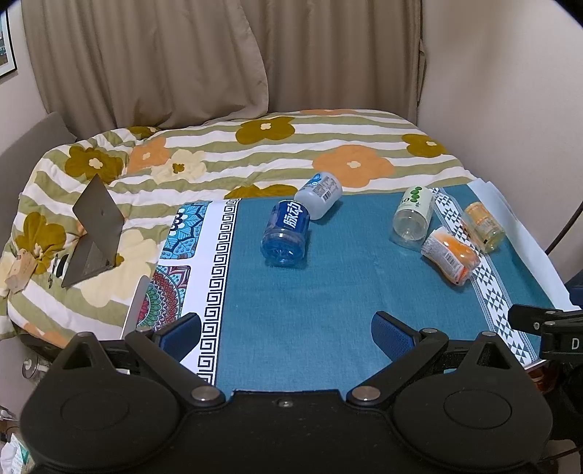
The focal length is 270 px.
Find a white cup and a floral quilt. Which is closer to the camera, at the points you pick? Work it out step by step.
White cup: at (320, 195), depth ≈ 44.0 cm
Floral quilt: at (255, 153), depth ≈ 101.7 cm
Comparison: 44.0 < 101.7
Answer: white cup
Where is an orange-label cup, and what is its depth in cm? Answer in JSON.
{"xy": [484, 226], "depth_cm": 37.7}
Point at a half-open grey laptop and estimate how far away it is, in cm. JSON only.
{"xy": [93, 237], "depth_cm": 59.3}
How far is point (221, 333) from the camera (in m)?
0.348
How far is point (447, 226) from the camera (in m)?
0.448
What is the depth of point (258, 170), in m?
0.941
